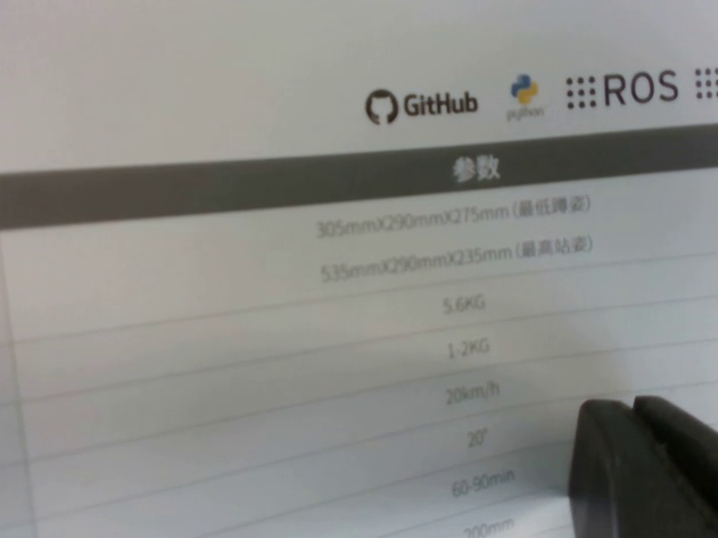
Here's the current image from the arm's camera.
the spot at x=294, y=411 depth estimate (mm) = 111
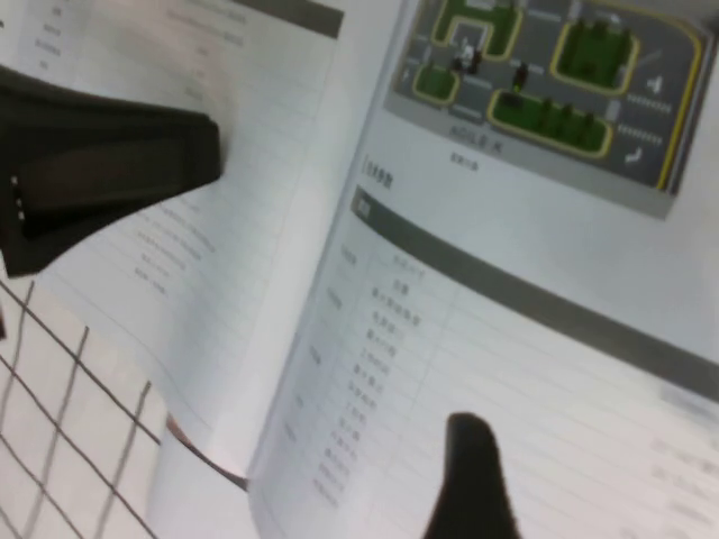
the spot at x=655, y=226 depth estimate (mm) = 137
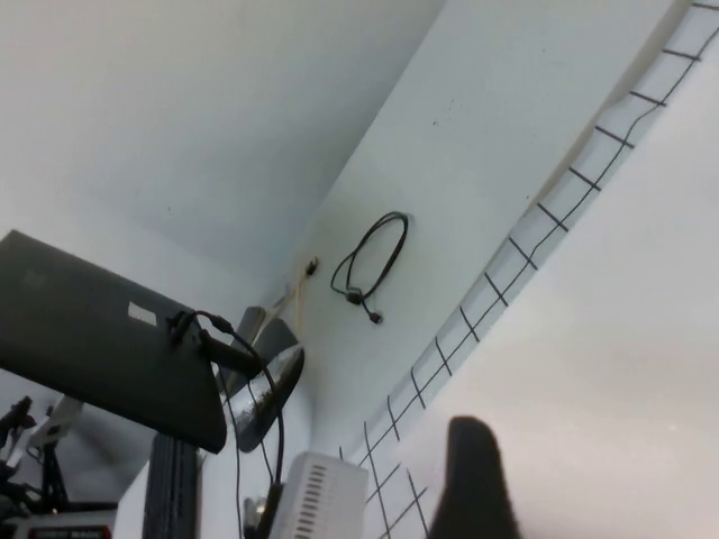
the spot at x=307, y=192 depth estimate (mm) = 1384
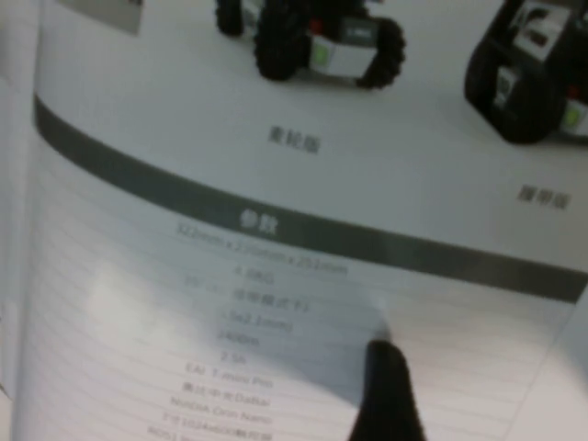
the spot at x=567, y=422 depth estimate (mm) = 128
